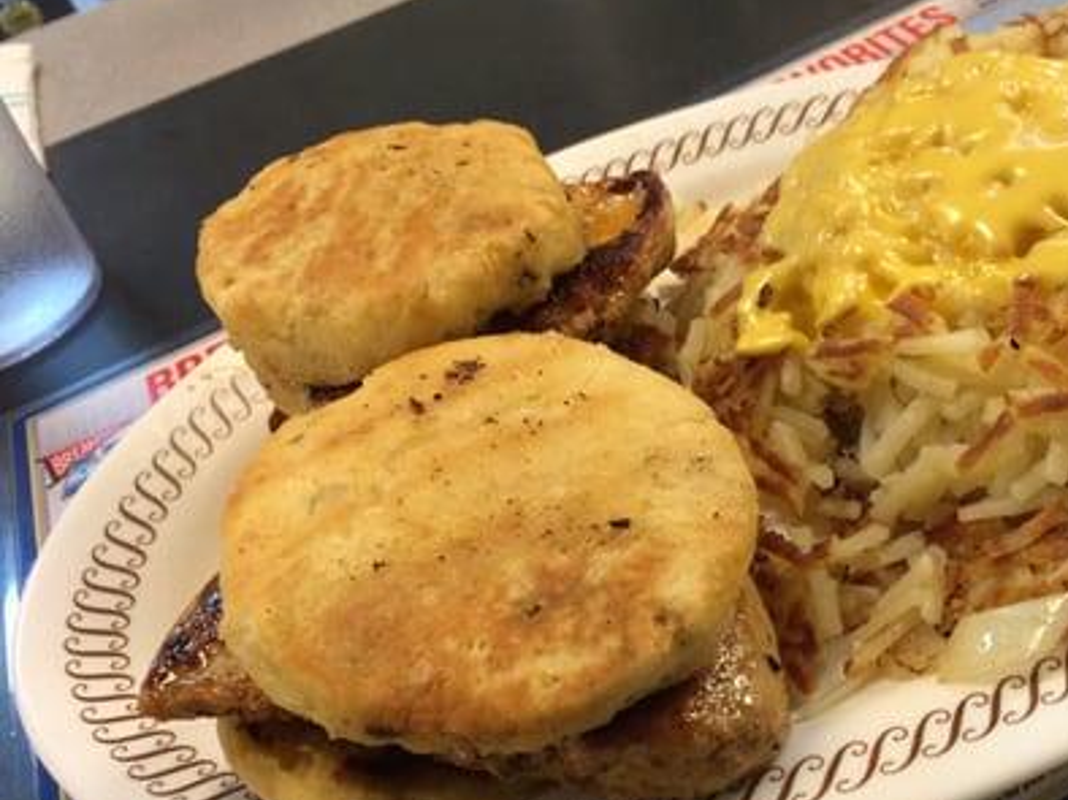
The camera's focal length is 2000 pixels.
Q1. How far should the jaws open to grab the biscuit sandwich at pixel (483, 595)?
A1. 105 mm

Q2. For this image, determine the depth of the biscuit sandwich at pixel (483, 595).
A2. 334 mm

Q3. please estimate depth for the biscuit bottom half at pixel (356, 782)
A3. 358 mm

